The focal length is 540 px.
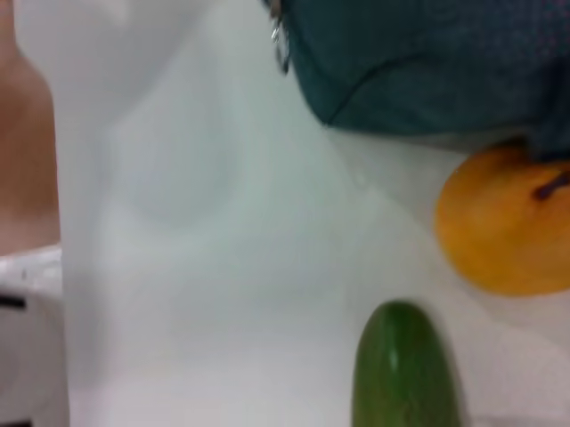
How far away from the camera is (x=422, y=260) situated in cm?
26.8

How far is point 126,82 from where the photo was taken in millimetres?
304

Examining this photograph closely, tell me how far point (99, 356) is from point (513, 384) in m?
0.202

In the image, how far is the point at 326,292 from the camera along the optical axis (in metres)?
0.269

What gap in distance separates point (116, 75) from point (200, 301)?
0.137 meters

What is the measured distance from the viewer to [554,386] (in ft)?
0.834

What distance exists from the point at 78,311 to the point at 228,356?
0.267ft

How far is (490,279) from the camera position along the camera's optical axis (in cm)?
23.6

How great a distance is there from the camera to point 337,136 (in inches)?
11.19

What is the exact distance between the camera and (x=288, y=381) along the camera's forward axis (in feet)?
0.864

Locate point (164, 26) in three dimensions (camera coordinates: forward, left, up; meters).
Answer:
(0.311, 0.072, 0.108)

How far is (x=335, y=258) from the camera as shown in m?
0.272

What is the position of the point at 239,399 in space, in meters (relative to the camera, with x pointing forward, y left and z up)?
(0.263, 0.025, -0.090)

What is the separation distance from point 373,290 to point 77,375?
0.154m
